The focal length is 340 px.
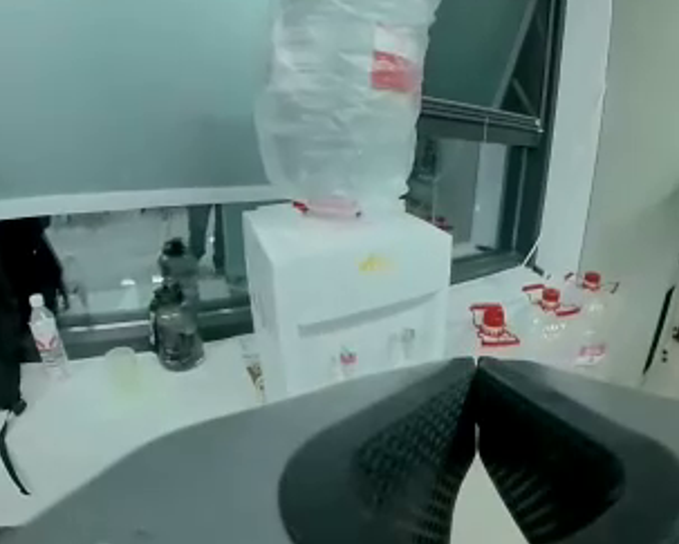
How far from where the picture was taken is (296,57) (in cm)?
42.6

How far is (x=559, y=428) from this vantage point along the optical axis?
67mm

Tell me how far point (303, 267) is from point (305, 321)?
0.080 m

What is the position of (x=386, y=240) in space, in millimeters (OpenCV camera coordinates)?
(69, -46, 517)

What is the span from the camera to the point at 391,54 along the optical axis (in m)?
0.424

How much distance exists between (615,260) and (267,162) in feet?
4.507

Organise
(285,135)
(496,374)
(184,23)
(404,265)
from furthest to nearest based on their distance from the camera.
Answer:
(184,23) → (404,265) → (285,135) → (496,374)

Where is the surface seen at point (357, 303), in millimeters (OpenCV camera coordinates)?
(26, 47, 525)

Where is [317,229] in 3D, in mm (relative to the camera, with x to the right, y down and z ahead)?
(-35, -64, 538)

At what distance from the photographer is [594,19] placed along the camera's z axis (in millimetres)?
885

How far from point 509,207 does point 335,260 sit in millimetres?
1415

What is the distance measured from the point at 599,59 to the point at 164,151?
1.638 m

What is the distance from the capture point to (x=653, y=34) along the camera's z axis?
689 millimetres

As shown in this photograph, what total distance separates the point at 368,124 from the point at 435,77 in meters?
0.886

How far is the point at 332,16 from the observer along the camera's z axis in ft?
1.285

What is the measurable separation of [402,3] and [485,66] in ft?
3.532

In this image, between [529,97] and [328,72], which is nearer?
[328,72]

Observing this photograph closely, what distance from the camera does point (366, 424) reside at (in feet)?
0.265

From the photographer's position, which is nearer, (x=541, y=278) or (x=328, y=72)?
(x=328, y=72)

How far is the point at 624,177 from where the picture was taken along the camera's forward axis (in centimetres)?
98.6

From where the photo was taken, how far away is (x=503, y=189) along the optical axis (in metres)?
1.579

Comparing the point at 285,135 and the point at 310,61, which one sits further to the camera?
the point at 285,135

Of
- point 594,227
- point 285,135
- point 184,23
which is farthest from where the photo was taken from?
point 594,227
